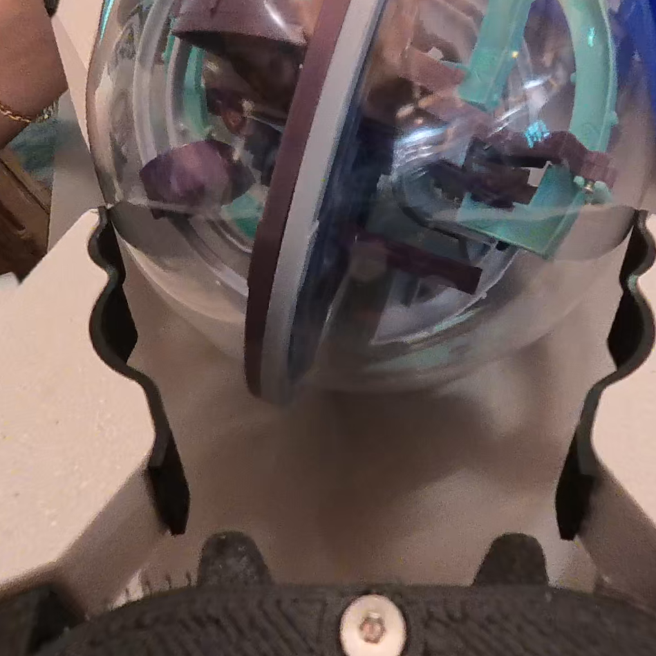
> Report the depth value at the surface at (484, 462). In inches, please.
7 in
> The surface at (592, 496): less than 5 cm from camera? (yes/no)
no
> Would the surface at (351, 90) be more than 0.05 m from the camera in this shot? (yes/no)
yes
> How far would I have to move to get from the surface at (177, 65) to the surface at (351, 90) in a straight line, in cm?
4 cm
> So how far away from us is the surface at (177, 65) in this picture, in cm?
10 cm
